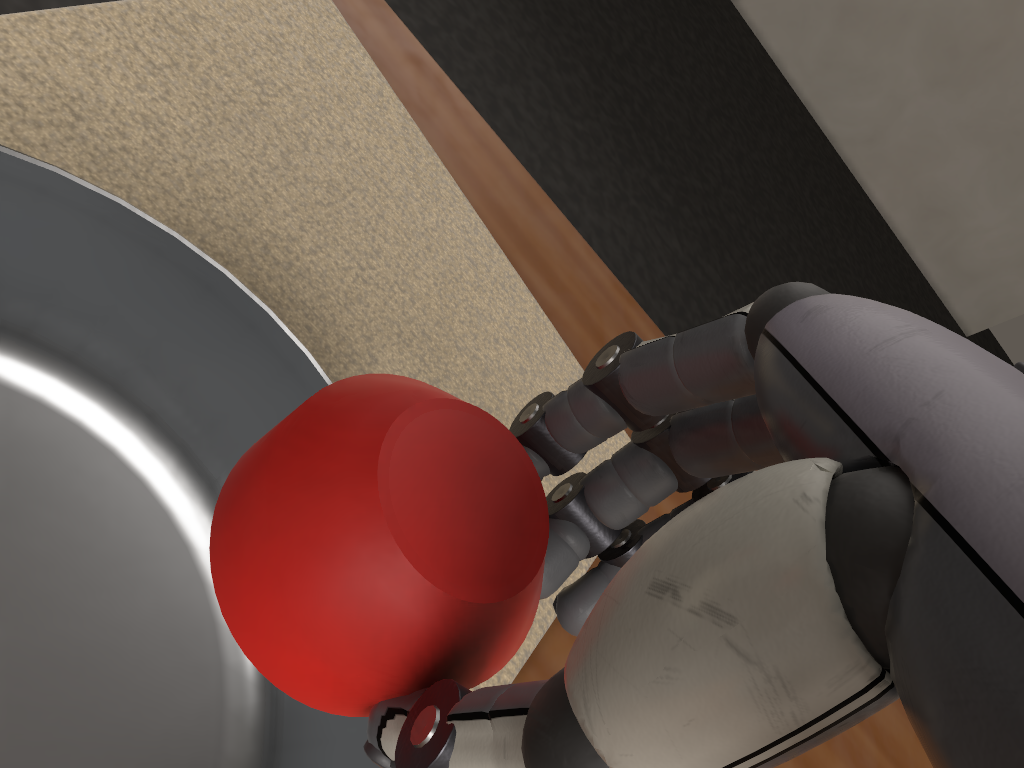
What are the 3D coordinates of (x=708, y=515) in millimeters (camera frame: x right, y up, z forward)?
(19, -13, 84)

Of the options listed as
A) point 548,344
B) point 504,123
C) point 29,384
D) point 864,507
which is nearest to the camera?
point 864,507

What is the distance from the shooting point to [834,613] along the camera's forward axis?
0.242 ft

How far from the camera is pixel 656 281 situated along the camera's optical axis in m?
2.677

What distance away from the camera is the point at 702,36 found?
3821 mm

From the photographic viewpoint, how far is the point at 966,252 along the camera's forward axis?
183.63 inches

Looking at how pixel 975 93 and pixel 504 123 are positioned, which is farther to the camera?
pixel 975 93

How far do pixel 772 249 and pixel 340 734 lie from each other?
3330mm

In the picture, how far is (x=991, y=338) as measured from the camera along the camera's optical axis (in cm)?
535.3

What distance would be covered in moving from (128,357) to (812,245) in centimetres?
373.9

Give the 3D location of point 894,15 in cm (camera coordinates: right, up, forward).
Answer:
(185.2, 178.4, 409.4)

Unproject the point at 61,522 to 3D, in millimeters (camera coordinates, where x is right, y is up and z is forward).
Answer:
(-215, -66, 404)

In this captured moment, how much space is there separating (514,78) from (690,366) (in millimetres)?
2590

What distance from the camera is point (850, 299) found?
4.23 inches

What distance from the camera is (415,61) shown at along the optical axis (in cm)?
74.6

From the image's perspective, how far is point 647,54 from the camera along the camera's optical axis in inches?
130.49

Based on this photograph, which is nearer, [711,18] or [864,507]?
[864,507]

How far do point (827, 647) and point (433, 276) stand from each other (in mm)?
580

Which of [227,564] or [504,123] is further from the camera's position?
[504,123]

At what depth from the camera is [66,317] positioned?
39.5cm

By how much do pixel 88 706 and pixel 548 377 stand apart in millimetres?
406

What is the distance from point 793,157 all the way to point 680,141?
1.106 m

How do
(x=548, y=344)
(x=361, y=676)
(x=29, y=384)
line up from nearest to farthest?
(x=361, y=676) < (x=29, y=384) < (x=548, y=344)
